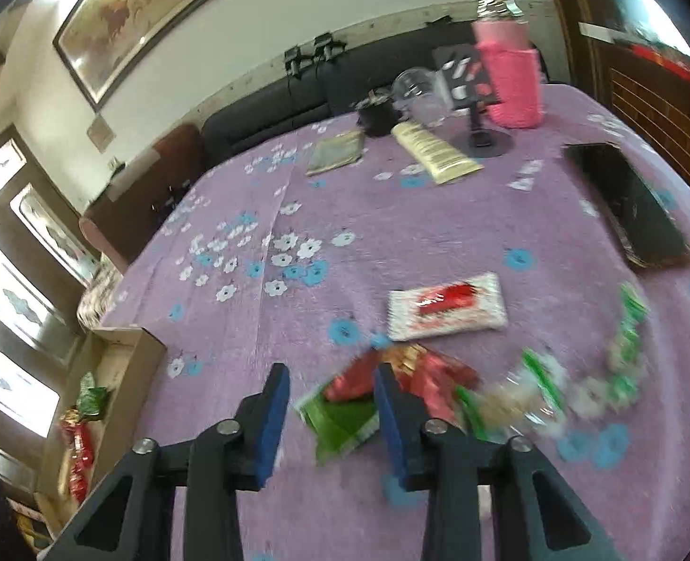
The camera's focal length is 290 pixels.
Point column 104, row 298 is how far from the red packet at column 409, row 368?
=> 2257 mm.
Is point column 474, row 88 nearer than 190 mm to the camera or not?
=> Nope.
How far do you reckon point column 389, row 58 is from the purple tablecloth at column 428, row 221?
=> 1233 mm.
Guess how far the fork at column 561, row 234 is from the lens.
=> I can't spot any fork.
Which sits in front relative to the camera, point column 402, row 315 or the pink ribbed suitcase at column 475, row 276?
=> I can't tell, because I don't see any pink ribbed suitcase.
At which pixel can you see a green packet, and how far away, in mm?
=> column 341, row 420, 128 mm
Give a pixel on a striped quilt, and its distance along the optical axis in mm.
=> This photo doesn't show any striped quilt.
